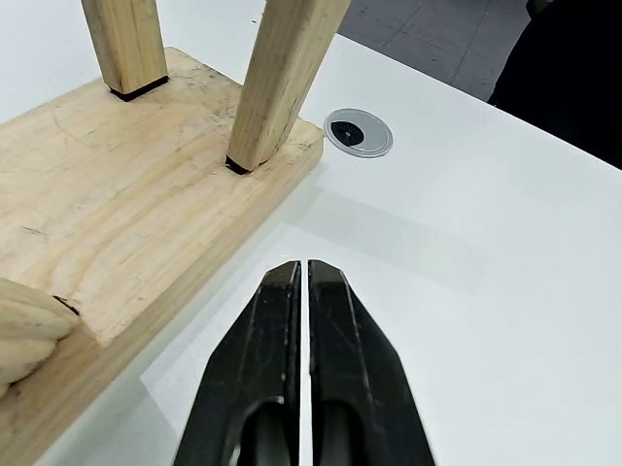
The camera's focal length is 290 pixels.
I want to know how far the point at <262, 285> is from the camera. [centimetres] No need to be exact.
8 centimetres.
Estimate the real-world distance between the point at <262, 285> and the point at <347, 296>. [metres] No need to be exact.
0.02 metres.
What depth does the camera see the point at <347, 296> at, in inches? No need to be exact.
3 inches.
